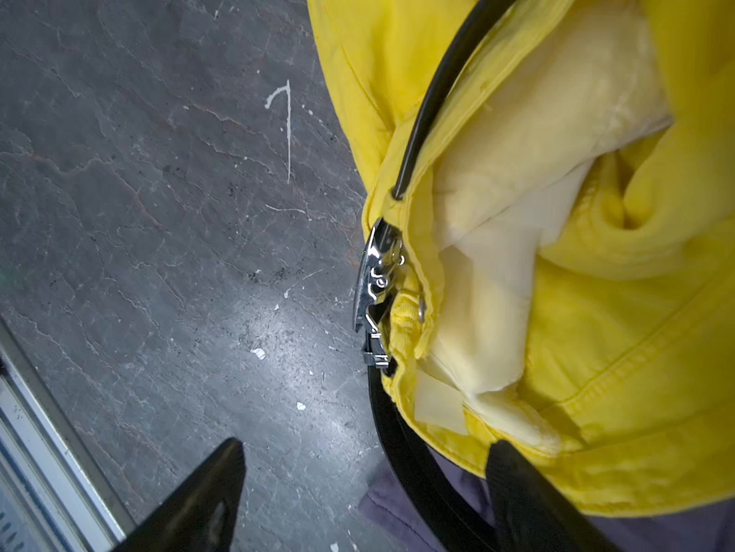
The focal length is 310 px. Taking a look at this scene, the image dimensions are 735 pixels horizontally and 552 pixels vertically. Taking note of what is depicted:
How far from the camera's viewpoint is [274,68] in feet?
0.764

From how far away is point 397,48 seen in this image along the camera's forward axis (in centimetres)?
18.8

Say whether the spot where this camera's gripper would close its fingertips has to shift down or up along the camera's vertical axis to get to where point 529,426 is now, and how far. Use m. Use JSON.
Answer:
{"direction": "down", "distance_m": 0.034}

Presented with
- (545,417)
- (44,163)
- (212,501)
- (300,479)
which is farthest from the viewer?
(44,163)

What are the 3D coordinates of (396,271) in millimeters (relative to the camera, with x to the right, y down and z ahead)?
(15, -2, 164)

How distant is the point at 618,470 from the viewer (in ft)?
0.572

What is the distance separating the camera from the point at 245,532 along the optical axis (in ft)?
0.864

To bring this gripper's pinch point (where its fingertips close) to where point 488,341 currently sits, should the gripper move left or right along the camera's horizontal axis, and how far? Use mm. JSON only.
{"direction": "right", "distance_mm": 66}

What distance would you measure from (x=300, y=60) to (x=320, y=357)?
0.682 feet

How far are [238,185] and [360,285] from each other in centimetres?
14.3

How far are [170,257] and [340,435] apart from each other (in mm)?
194

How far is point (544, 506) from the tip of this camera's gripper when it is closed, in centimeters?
4.6

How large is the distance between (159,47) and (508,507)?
349 mm

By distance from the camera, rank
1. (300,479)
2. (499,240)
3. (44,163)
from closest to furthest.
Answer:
(499,240), (300,479), (44,163)

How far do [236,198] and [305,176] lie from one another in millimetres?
59

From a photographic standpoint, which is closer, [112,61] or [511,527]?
[511,527]

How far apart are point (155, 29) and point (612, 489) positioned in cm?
43.4

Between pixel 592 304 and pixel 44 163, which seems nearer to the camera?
pixel 592 304

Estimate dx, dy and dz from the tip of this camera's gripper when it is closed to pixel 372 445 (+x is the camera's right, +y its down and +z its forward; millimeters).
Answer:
(3, 72, 144)

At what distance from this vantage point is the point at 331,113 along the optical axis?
22.7cm

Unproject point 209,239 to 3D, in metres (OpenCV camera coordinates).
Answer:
(-0.128, -0.027, 0.252)

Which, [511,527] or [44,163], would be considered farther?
[44,163]

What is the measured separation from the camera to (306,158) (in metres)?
0.233

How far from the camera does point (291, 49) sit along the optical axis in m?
0.230

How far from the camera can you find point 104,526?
0.291 metres

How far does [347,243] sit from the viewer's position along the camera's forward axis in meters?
0.232

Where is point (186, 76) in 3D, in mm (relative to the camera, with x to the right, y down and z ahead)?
(-143, -147, 246)
